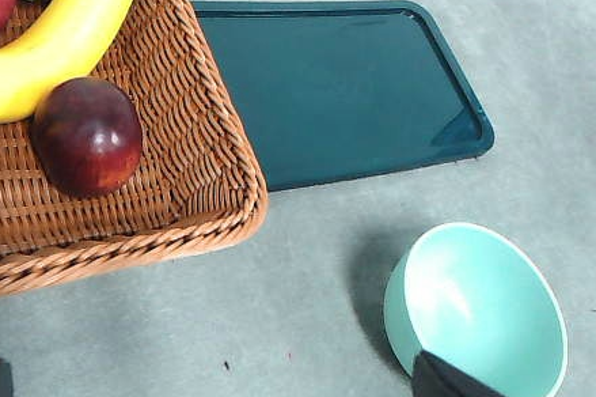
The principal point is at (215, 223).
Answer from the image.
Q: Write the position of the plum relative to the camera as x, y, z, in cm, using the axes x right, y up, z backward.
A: (-6.7, 4.4, -31.9)
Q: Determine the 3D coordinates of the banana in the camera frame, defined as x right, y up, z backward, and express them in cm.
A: (-9.8, 10.9, -35.2)
